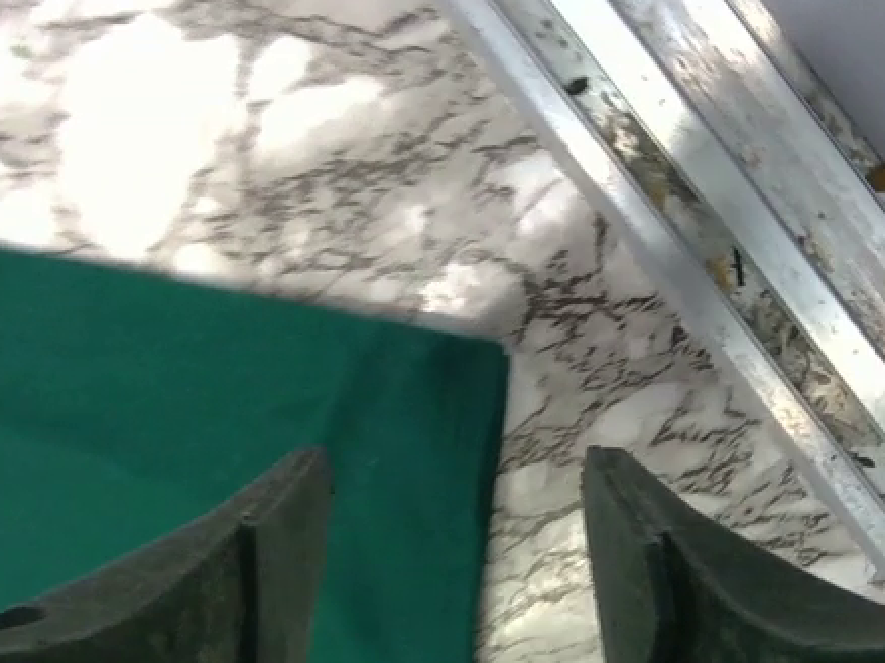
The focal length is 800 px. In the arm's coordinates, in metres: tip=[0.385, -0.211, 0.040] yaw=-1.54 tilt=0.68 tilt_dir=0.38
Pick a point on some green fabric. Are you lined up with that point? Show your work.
Green fabric: pixel (47, 414)
Going straight down, the gripper lands at: (486, 417)
Error right in the picture: about -0.115 m
Error up in the picture: about -0.007 m
Picture right, in the arm's axes = (cos(yaw), sin(yaw)) = (cos(-1.54), sin(-1.54)) = (0.031, -1.000)
Picture up, in the arm's axes = (-sin(yaw), cos(yaw)) = (1.000, 0.031)
Move = error right * picture right + error up * picture up = -0.115 * (0.031, -1.000) + (-0.007) * (1.000, 0.031) = (-0.011, 0.115) m
New position = tip + move = (0.385, -0.211) + (-0.011, 0.115) = (0.374, -0.096) m
Length of the move = sqrt((-0.011)^2 + 0.115^2) = 0.116 m
Lined up (within 0.02 m)? 0.116 >= 0.02, so no
